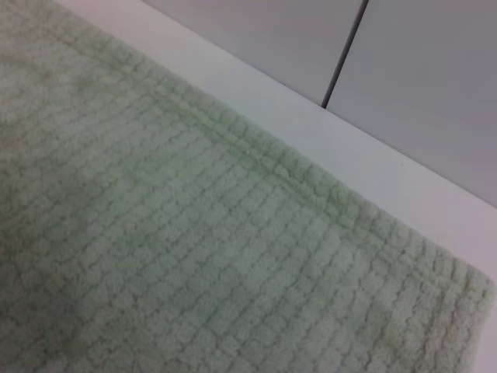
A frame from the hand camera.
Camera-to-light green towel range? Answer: I'd say 220mm.
